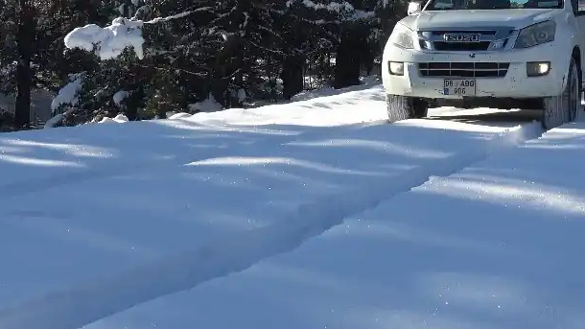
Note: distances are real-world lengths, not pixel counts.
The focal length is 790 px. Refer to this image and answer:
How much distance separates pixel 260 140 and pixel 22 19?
78.8ft

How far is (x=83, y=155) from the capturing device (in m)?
6.60

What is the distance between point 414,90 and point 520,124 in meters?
1.11

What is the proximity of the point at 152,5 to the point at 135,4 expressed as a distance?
1.09 metres

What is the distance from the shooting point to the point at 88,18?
27537mm

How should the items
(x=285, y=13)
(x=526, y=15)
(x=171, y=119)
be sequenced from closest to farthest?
(x=526, y=15), (x=171, y=119), (x=285, y=13)

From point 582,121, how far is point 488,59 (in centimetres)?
153

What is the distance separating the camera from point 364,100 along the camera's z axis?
1172 centimetres

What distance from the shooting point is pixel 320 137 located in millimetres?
6935

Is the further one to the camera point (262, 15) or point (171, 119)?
point (262, 15)

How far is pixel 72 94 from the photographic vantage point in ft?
74.7

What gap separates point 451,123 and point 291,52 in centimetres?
1274

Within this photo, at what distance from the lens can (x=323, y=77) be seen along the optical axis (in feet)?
80.5

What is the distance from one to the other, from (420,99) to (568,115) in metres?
1.57

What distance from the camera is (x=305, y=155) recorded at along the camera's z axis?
5.86 meters

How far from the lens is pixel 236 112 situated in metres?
10.1

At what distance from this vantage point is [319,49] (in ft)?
70.6

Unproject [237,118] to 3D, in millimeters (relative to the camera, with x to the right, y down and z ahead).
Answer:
(-622, -544, 9437)

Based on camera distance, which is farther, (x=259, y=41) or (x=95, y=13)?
(x=95, y=13)

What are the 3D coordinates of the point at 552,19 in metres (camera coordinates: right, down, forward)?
(2.67, -1.49, 7.83)

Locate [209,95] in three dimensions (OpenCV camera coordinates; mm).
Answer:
(-1989, -1713, 19944)

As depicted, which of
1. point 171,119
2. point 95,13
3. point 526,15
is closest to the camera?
point 526,15

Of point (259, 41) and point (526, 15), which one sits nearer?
point (526, 15)
